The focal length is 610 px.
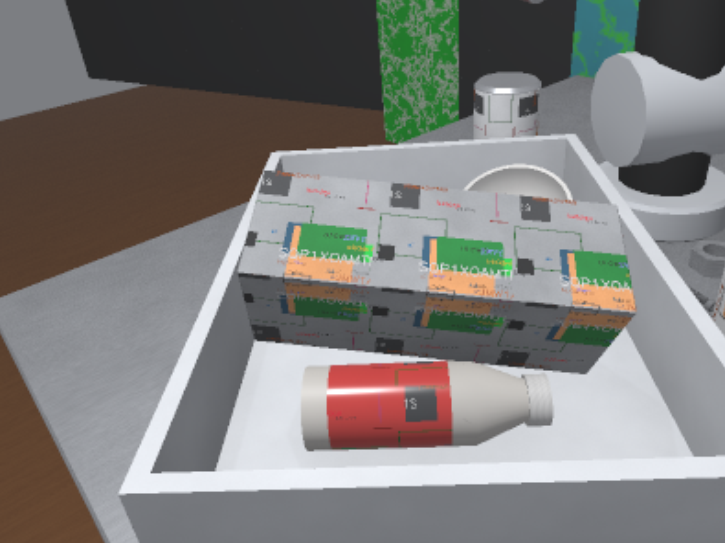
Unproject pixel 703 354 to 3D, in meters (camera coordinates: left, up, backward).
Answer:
(-0.185, -0.045, -0.330)

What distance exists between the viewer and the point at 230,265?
0.434 m

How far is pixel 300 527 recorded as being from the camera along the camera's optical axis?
0.936ft

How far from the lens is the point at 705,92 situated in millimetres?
491

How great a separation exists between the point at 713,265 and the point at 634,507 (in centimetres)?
29.9

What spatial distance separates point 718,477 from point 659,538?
0.044 metres

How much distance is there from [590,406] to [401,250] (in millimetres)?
174

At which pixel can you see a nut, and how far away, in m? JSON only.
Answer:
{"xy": [705, 259], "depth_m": 0.493}

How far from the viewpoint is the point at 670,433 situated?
1.205 feet

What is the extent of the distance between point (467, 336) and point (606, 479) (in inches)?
4.10

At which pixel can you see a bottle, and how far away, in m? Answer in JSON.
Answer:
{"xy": [417, 404], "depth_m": 0.347}

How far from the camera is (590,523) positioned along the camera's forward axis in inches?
10.87

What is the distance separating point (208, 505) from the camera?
0.279 metres

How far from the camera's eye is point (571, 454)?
0.362 m

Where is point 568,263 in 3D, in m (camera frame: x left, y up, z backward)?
(-0.107, 0.005, -0.315)

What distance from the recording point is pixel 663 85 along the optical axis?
1.606ft
